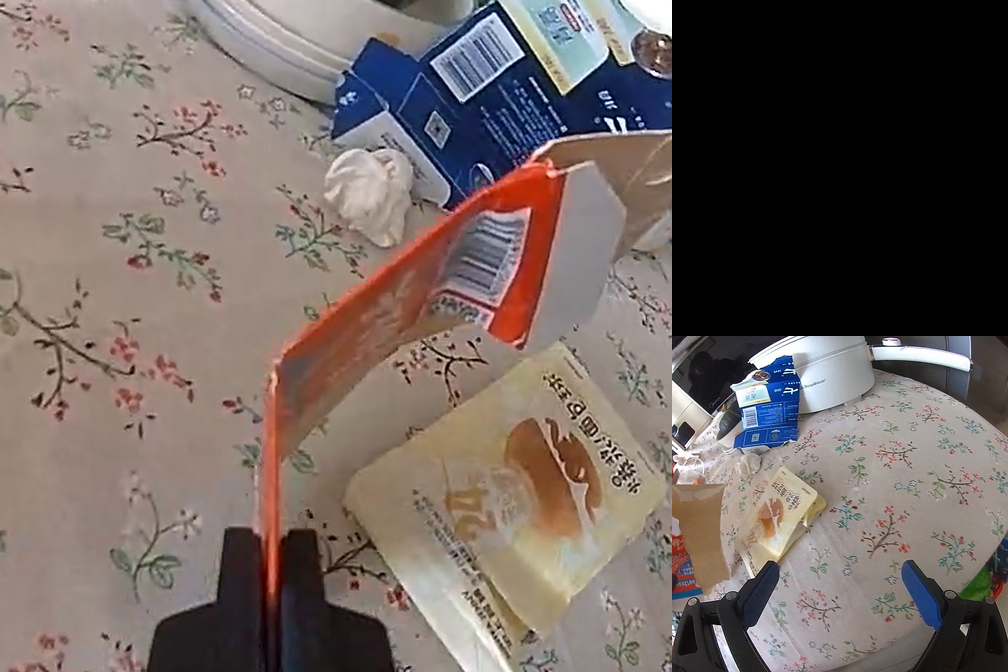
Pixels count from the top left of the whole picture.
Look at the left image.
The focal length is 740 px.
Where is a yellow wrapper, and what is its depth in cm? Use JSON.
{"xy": [511, 501], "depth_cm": 27.5}
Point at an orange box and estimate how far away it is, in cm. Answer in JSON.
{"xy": [421, 297], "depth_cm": 15.3}
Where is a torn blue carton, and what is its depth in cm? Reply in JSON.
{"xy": [517, 93], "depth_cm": 36.5}
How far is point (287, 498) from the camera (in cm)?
25.4
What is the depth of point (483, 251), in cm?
15.1
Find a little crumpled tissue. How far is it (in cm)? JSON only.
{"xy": [370, 185], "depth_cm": 32.2}
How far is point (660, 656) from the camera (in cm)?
29.2
